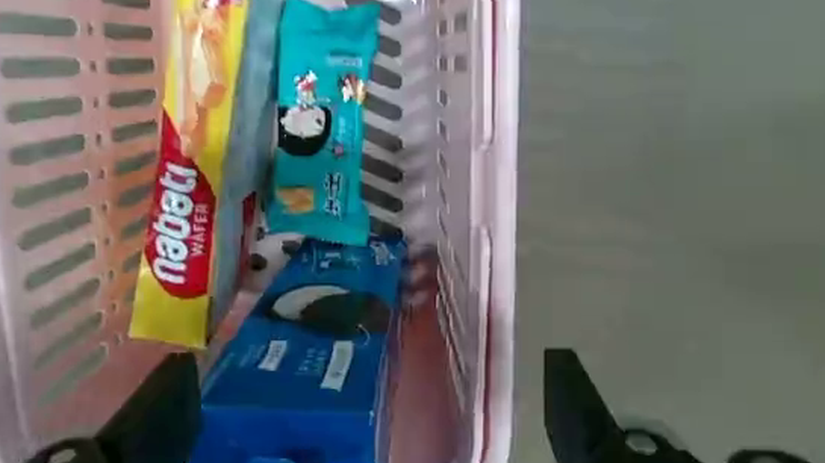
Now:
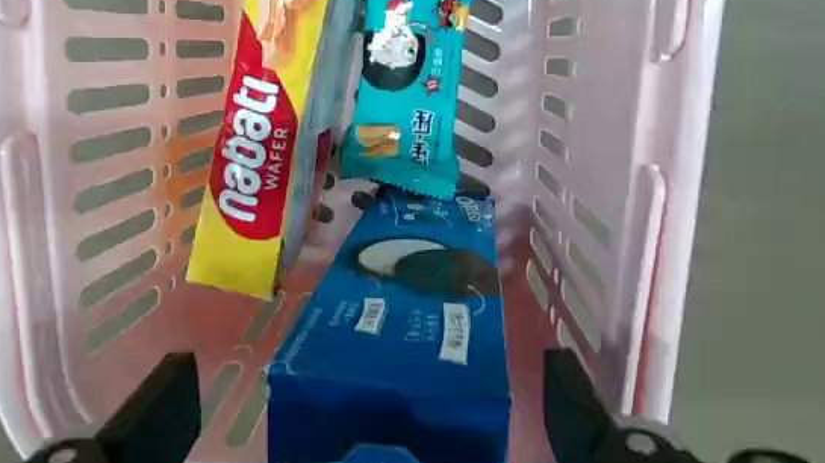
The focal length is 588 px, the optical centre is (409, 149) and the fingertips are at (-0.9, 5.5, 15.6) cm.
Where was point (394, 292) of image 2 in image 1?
[296, 334]
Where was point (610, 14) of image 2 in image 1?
[461, 99]
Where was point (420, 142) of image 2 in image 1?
[331, 199]
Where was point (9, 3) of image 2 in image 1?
out of view
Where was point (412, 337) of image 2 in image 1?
[302, 371]
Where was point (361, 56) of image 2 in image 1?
[277, 127]
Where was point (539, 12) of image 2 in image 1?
[432, 78]
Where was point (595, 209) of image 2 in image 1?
[460, 257]
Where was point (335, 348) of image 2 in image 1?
[240, 384]
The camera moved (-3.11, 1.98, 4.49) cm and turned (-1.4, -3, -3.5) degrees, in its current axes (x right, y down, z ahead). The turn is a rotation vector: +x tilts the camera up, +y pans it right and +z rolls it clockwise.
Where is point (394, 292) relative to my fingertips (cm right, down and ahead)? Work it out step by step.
Match in image 1: (296, 334)
Lens distortion: small
With the camera's turn undone = (296, 334) rotated by (1.4, 3, 3.5) degrees = (318, 311)
Shift in x = 318 - 394 = -76 px
Pixels from centre = 318 - 409 = -91 px
Depth = (focal length * move right - pixels from centre * move ahead) / shift = (588 * (-3.11) - (-91) * 4.49) / (-76) = (-1828.68 - (-408.59)) / (-76) = -1420.09 / (-76) = 18.7 cm
Right of the camera = (x - centre x) * depth / focal length = (394 - 409) * 18.7 / 588 = -0.5 cm
Down from the camera = (y - centre y) * depth / focal length = (292 - 149) * 18.7 / 588 = 4.5 cm
Offset = (right, down, depth) - fingertips = (-0.5, 4.5, 18.7) - (-0.9, 5.5, 15.6) = (0.4, -1.0, 3.1) cm
If I closed now, would that point be between the fingertips? no
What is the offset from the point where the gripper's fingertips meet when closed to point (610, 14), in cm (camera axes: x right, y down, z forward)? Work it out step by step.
Match in image 1: (461, 99)
Lens distortion: small
With the camera's turn undone = (461, 99) rotated by (1.4, 3, 3.5) degrees = (496, 88)
Shift in x = 496 - 610 = -114 px
Pixels from centre = 496 - 409 = 87 px
Depth = (focal length * move right - pixels from centre * move ahead) / shift = (588 * (-3.11) - 87 * 4.49) / (-114) = (-1828.68 - 390.63) / (-114) = -2219.31 / (-114) = 19.5 cm
Right of the camera = (x - centre x) * depth / focal length = (610 - 409) * 19.5 / 588 = 6.7 cm
Down from the camera = (y - centre y) * depth / focal length = (14 - 149) * 19.5 / 588 = -4.5 cm
Offset = (right, down, depth) - fingertips = (6.7, -4.5, 19.5) - (-0.9, 5.5, 15.6) = (7.6, -10.0, 3.9) cm
If I closed now, would that point be between the fingertips? no
